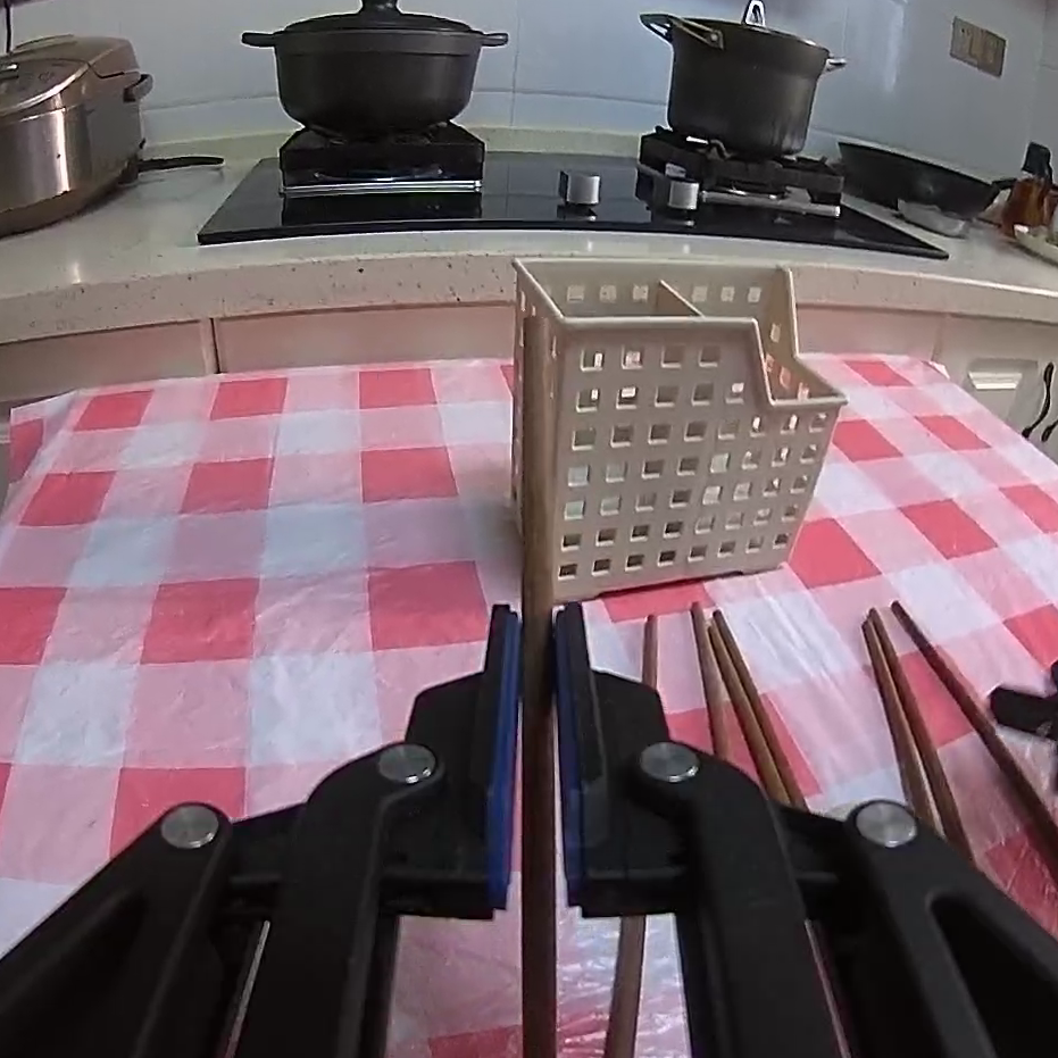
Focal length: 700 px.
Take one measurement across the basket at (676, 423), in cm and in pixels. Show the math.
Physical size ~ 16.1 cm
Edges: (675, 579), (681, 264)
Size in the image = sqrt((681 - 675)**2 + (579 - 264)**2) = 315 px
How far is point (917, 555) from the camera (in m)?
0.387
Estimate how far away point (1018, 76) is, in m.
1.135
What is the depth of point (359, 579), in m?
0.343
